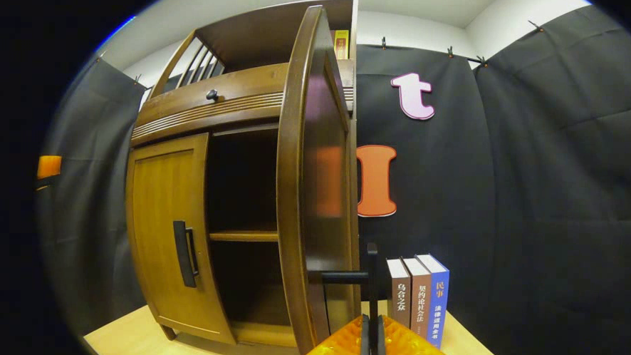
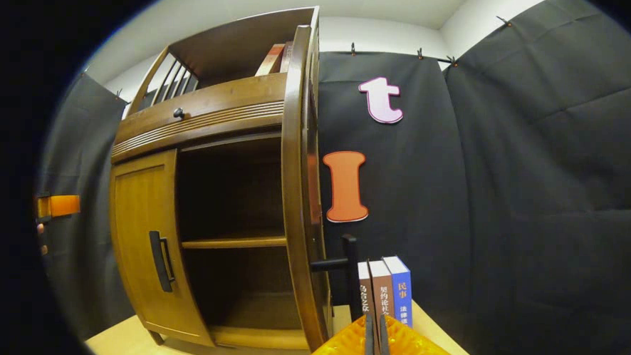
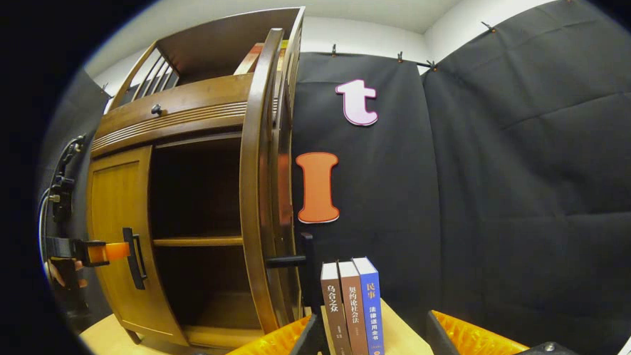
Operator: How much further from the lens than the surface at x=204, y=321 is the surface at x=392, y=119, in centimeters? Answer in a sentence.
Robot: The distance from the camera to the surface at x=392, y=119 exceeds that to the surface at x=204, y=321 by 59cm.
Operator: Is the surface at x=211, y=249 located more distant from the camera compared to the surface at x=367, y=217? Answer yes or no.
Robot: No
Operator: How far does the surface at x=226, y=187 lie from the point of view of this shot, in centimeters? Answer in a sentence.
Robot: The surface at x=226, y=187 sits 82cm from the camera.
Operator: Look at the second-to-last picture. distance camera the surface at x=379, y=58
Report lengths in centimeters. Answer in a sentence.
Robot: Along the camera's viewing axis, the surface at x=379, y=58 is 116cm out.
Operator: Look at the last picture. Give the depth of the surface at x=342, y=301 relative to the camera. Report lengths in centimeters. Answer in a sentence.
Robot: The distance from the camera to the surface at x=342, y=301 is 44cm.
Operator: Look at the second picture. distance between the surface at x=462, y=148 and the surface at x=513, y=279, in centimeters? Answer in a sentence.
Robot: A straight line from the surface at x=462, y=148 to the surface at x=513, y=279 would be 73cm long.
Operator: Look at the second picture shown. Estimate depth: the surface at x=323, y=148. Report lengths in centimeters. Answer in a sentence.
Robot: The estimated depth of the surface at x=323, y=148 from the camera is 105cm.
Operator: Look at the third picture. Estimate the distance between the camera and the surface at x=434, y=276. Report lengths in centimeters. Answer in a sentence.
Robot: The surface at x=434, y=276 lies at roughly 85cm from the camera.
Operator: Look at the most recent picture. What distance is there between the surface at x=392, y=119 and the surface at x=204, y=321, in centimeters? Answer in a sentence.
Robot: The direct distance between the surface at x=392, y=119 and the surface at x=204, y=321 works out to 124cm.
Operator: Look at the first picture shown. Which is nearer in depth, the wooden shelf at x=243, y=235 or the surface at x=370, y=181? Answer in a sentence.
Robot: Of the wooden shelf at x=243, y=235 and the surface at x=370, y=181, the shallower in depth is the wooden shelf at x=243, y=235.
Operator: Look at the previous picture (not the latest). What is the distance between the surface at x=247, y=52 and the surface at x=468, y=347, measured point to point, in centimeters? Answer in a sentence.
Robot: A string stretched from the surface at x=247, y=52 to the surface at x=468, y=347 would measure 188cm.
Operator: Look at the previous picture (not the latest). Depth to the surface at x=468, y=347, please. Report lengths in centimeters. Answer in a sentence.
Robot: The estimated depth of the surface at x=468, y=347 from the camera is 61cm.
